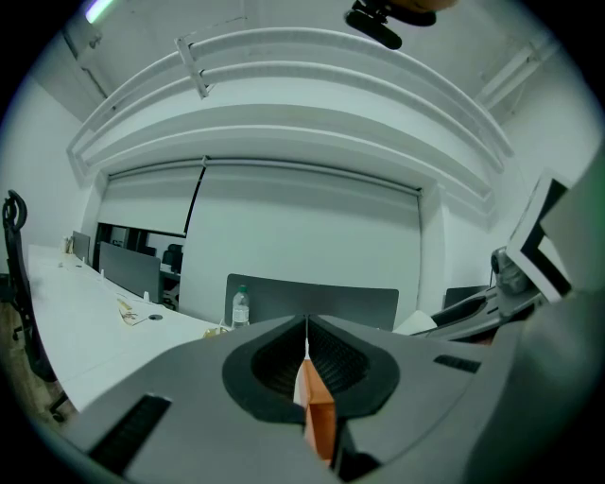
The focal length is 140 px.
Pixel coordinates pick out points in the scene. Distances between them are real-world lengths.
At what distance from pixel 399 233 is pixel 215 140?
1.414 m

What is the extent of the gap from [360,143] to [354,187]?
0.973 ft

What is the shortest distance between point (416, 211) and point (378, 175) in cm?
41.9

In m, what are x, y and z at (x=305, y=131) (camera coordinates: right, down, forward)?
(0.007, -0.687, 0.745)

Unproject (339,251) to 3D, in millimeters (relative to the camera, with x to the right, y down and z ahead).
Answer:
(217, 49, 867)

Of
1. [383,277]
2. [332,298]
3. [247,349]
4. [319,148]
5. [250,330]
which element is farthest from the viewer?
[383,277]

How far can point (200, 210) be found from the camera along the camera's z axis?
2.808 feet

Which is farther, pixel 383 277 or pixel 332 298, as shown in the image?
pixel 383 277

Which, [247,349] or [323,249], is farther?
[323,249]

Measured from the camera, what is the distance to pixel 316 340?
0.308 feet

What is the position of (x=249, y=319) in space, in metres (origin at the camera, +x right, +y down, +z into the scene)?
(-0.236, 0.323, 0.545)

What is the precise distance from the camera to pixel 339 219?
35.19 inches

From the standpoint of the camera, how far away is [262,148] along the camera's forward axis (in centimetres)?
82.0

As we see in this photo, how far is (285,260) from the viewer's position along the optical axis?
844 mm

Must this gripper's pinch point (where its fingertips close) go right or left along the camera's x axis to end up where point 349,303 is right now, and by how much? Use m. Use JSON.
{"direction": "right", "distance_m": 0.185}

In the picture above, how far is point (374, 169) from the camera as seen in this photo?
871 mm

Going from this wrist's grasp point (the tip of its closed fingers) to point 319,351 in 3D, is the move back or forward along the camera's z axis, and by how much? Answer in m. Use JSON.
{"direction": "back", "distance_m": 0.022}

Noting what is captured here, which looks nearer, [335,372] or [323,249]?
[335,372]

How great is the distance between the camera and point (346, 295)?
581 mm

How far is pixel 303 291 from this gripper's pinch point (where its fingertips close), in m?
0.483

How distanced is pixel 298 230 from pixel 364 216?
17.71 inches

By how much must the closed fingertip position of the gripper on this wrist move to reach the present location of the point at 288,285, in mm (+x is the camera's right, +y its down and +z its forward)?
(-73, 119, 461)

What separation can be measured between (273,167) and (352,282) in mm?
927

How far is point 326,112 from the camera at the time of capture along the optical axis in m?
0.690

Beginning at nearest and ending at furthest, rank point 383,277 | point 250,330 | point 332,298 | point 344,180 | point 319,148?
point 250,330
point 332,298
point 319,148
point 383,277
point 344,180

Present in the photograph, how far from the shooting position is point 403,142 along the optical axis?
2.493 feet

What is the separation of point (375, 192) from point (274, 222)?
29.18 inches
